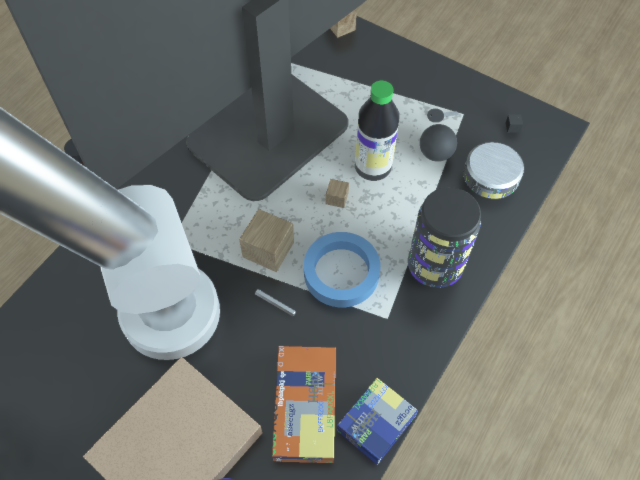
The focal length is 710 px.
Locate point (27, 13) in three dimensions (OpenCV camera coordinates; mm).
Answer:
(-268, -207, 653)

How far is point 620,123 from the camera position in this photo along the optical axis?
2126 mm

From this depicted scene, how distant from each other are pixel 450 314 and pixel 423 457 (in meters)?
0.78

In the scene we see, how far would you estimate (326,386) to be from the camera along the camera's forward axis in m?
0.90

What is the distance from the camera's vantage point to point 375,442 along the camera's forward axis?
0.86 metres

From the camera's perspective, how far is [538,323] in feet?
5.93

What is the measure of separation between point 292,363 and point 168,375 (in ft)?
0.51

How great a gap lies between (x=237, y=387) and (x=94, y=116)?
38.2 centimetres

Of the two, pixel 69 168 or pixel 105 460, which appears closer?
pixel 69 168

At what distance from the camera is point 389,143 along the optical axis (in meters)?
1.01

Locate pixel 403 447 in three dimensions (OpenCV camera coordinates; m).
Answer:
(0.193, 0.480, 1.652)

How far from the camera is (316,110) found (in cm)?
114.1

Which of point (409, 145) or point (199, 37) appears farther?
point (409, 145)

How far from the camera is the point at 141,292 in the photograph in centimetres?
78.4

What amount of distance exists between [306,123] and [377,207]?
0.18 meters

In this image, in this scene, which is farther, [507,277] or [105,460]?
[507,277]

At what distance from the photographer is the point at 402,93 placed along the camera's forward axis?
1.17 metres

